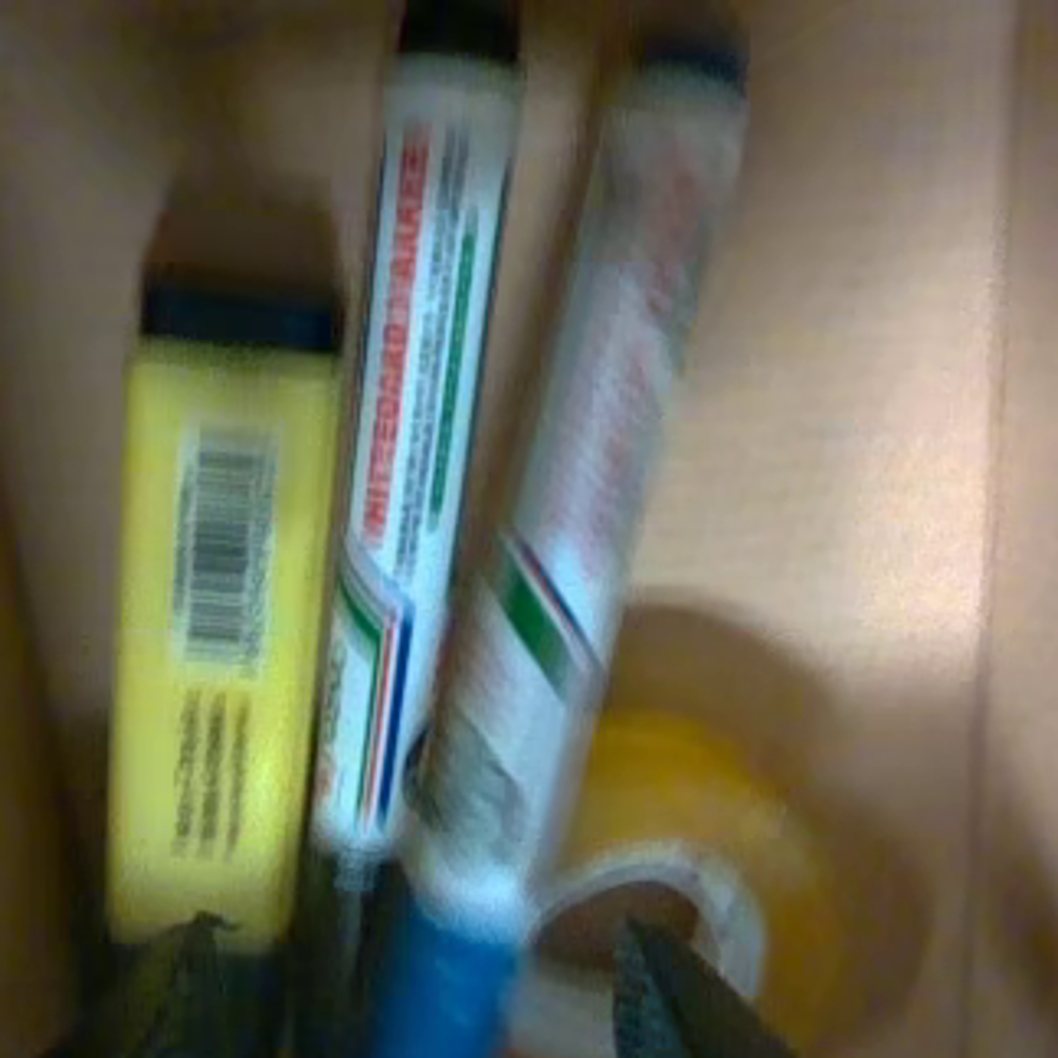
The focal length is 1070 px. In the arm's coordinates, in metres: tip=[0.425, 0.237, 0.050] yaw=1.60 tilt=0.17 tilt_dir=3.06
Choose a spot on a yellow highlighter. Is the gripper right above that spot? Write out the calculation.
Yellow highlighter: at (234, 371)
Going straight down, the gripper lands at: (420, 787)
Gap right in the image ≈ -0.022 m
Gap up in the image ≈ 0.050 m
Image right, in the arm's axes = (cos(yaw), sin(yaw)) = (cos(1.60), sin(1.60)) = (-0.029, 1.000)
Image up, in the arm's axes = (-sin(yaw), cos(yaw)) = (-1.000, -0.029)
Move = gap right × image right + gap up × image up = -0.022 × (-0.029, 1.000) + 0.050 × (-1.000, -0.029) = (-0.049, -0.023) m
New position = tip + move = (0.425, 0.237) + (-0.049, -0.023) = (0.376, 0.214) m
Distance to move = √((-0.049)² + (-0.023)²) = 0.054 m
Lined up (within 0.02 m)? 0.054 ≥ 0.02, so no
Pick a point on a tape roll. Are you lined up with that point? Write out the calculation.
Tape roll: at (686, 830)
Going straight down, the gripper lands at: (420, 787)
Gap right in the image ≈ 0.034 m
Gap up in the image ≈ -0.008 m
Image right, in the arm's axes = (cos(yaw), sin(yaw)) = (cos(1.60), sin(1.60)) = (-0.029, 1.000)
Image up, in the arm's axes = (-sin(yaw), cos(yaw)) = (-1.000, -0.029)
Move = gap right × image right + gap up × image up = 0.034 × (-0.029, 1.000) + (-0.008) × (-1.000, -0.029) = (0.007, 0.034) m
New position = tip + move = (0.425, 0.237) + (0.007, 0.034) = (0.432, 0.271) m
Distance to move = √(0.007² + 0.034²) = 0.035 m
Lined up (within 0.02 m)? 0.035 ≥ 0.02, so no
